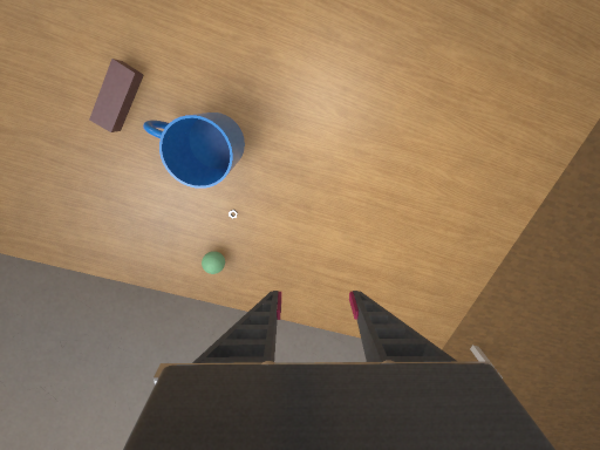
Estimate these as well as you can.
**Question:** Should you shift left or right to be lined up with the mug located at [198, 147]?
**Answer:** left

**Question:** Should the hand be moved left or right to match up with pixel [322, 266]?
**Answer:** right

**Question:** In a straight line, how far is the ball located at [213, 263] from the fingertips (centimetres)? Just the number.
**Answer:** 38.6

